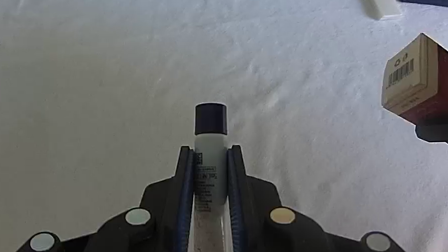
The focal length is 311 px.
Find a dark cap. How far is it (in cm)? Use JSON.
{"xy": [211, 118], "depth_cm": 11.5}
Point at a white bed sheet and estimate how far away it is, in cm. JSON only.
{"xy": [159, 14], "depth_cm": 29.2}
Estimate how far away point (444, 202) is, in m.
0.191
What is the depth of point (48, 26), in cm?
30.2
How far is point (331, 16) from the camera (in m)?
0.273
